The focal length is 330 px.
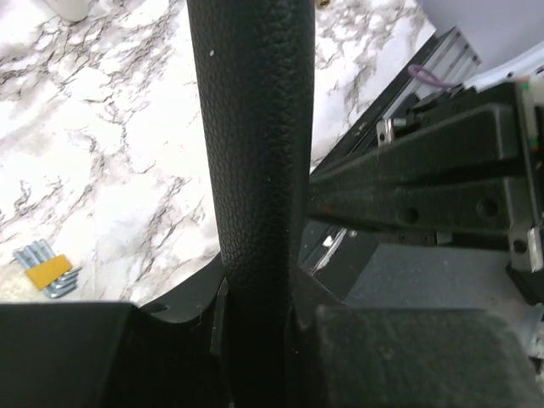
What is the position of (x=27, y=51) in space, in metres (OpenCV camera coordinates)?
(-0.259, -0.165, 0.347)

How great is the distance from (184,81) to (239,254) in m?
0.39

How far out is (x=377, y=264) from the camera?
1.624ft

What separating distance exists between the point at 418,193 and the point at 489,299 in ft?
1.87

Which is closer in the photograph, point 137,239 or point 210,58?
point 210,58

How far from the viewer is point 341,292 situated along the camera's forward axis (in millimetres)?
461

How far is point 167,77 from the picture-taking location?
0.41m

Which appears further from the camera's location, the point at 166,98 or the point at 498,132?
the point at 166,98

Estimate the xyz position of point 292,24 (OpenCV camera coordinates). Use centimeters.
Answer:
(0.3, -3.1, 5.6)

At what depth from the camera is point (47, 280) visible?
0.32 meters

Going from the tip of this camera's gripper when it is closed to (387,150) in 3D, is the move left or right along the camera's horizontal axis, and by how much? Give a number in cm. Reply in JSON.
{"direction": "right", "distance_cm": 6.0}

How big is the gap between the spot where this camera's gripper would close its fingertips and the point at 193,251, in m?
0.26

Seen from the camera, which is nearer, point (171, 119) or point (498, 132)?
point (498, 132)

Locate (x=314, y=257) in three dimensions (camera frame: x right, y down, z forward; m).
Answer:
(0.055, 0.068, 0.455)

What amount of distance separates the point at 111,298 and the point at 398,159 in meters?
0.32

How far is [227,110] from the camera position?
0.06m

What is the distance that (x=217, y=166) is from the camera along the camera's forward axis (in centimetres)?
7.2

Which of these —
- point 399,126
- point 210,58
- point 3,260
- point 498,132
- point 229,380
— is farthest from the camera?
point 3,260

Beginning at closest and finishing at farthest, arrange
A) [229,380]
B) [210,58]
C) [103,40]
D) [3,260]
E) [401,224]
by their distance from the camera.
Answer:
1. [210,58]
2. [229,380]
3. [401,224]
4. [3,260]
5. [103,40]

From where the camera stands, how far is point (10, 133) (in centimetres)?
33.0

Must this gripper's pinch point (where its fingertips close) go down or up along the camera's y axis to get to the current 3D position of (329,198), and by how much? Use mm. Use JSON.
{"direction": "up", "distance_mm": 24}

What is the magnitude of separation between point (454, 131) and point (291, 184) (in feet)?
0.33

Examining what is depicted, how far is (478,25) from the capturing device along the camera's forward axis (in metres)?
0.63

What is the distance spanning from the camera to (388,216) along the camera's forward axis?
158mm

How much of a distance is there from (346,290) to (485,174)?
1.167 ft

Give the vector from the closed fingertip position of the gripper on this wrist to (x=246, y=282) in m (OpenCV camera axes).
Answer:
(0.000, 0.000, -0.066)

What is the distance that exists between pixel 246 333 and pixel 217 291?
0.01m
